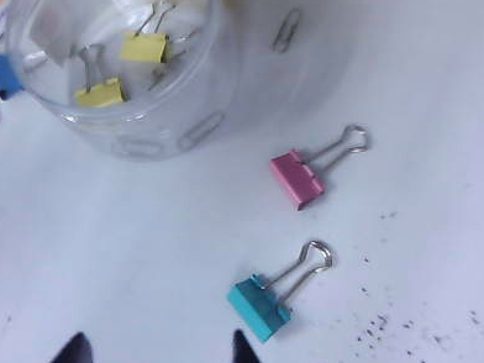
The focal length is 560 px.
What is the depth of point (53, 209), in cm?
29.3
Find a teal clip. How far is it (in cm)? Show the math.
Position in the image: (263, 310)
Opposite edges: (242, 319), (329, 248)
Span in the image = sqrt((329 - 242)^2 + (319 - 248)^2) = 112 px
Physical span ≈ 5.0 cm
Distance from the camera = focal length * physical span / span in the image = 560 * 5.0 / 112 = 25.0 cm
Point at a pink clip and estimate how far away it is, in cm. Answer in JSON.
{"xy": [293, 172], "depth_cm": 26.6}
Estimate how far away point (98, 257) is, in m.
0.279
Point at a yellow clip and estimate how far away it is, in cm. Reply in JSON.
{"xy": [140, 47], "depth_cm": 30.2}
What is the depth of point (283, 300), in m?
0.252
